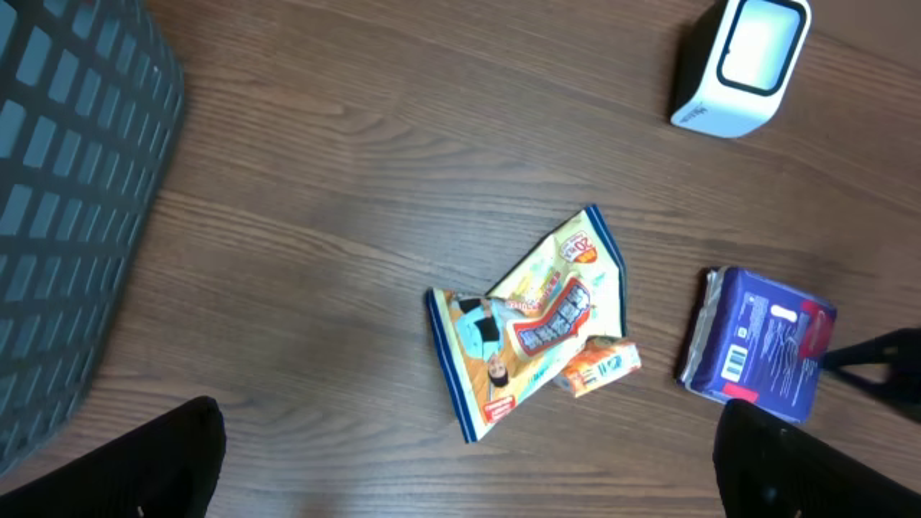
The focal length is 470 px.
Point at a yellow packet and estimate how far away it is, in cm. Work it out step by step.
Location: (513, 333)
Edges: (443, 370), (625, 274)
Apparent span = sqrt((625 - 443)^2 + (370 - 274)^2) = 206 px
Real span: about 19.8 cm
Depth = focal length * real span / apparent span = 470 * 19.8 / 206 = 45.2 cm
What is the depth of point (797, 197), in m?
0.530
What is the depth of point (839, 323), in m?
0.533
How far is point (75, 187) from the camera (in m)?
0.290
